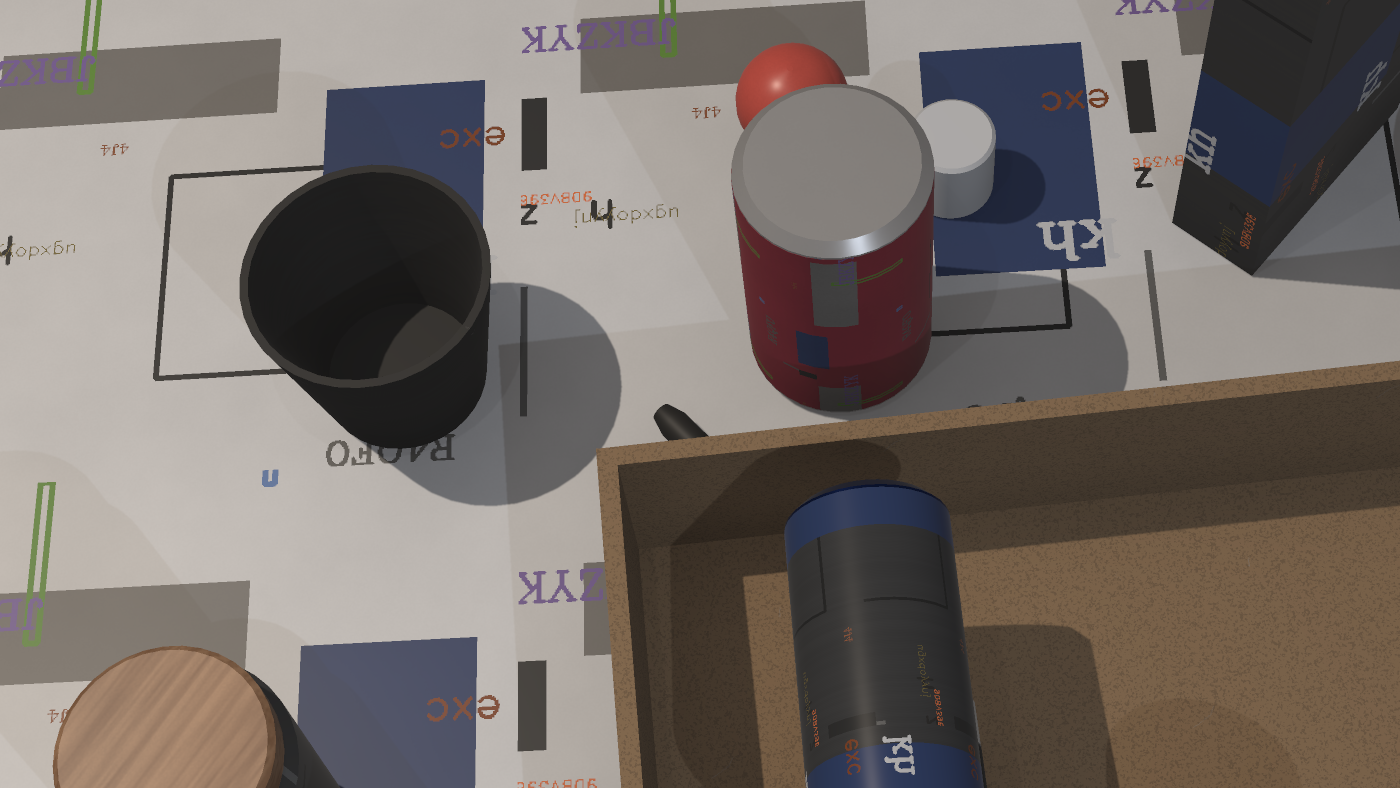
Depth of the can located at (836,245) from the viewer?
approx. 0.796 m
I need to know: is the cup located at (375,301) over 0.5 m from the camera? (yes/no)
yes
i need the depth for the cylinder located at (959,155)
approx. 0.907 m
How distant is the cylinder located at (959,155) from the can located at (836,245)?
approx. 0.128 m
Please tell me whether the spot at (827,53) or the spot at (1357,60) is farther from the camera.
the spot at (827,53)
How much distance separates the camera from the spot at (455,739)?
approx. 0.860 m
